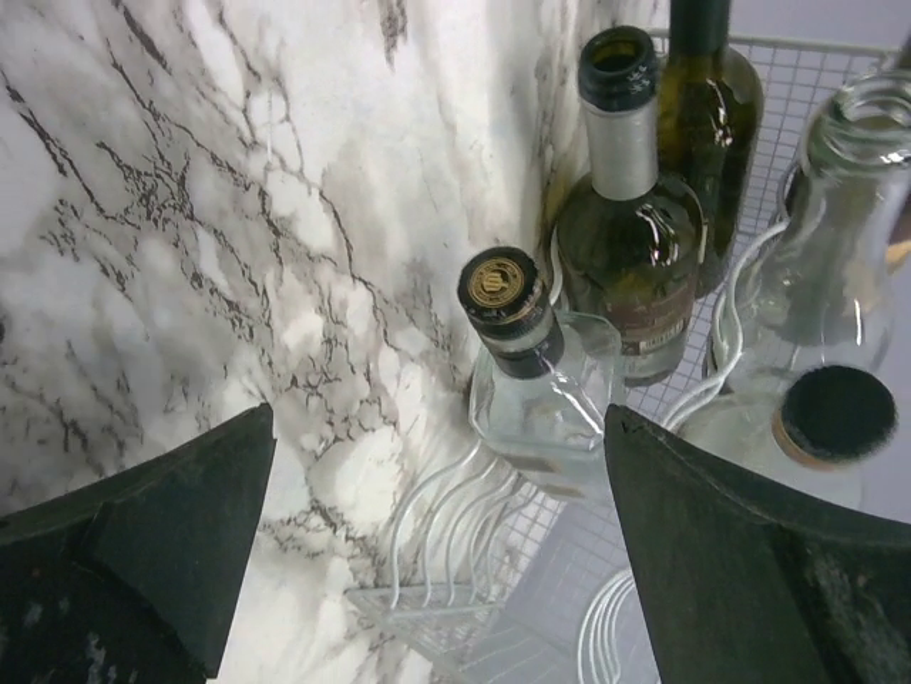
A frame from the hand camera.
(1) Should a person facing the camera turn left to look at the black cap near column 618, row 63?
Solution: Yes.
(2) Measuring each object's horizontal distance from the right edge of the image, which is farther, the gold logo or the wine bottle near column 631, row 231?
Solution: The gold logo.
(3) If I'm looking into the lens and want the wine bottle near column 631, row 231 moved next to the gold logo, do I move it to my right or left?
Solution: Right.
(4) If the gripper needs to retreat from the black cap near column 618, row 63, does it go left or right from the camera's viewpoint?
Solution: Left.
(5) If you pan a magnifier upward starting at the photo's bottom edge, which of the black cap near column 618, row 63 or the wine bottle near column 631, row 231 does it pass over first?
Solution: The wine bottle.
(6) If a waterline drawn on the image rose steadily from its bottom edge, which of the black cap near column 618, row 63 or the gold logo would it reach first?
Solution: The gold logo.
